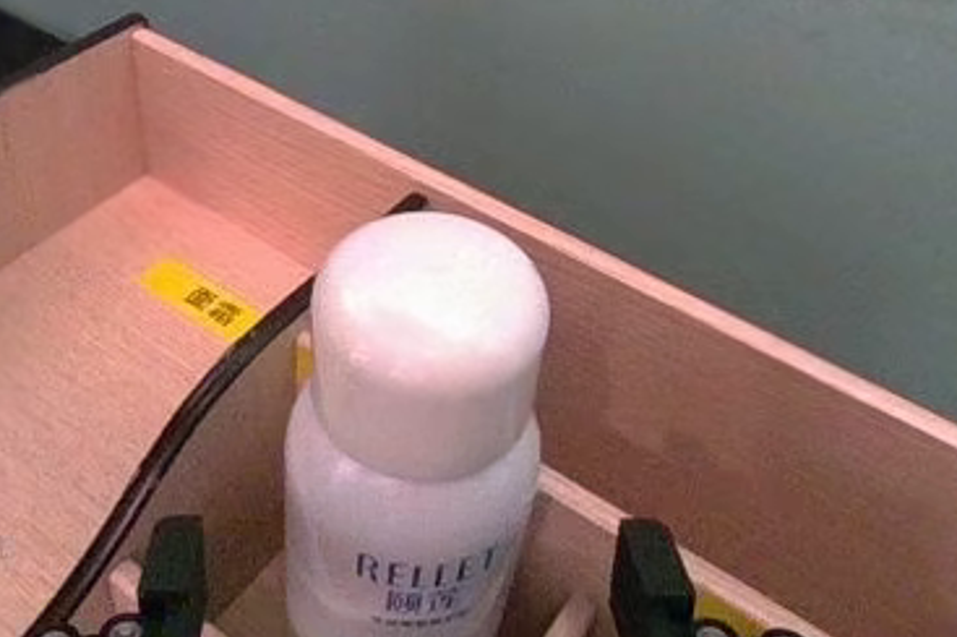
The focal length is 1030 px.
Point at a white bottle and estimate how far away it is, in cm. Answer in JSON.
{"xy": [413, 429], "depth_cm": 14.7}
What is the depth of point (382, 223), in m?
0.159
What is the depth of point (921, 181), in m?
0.308
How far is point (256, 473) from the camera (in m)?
0.242
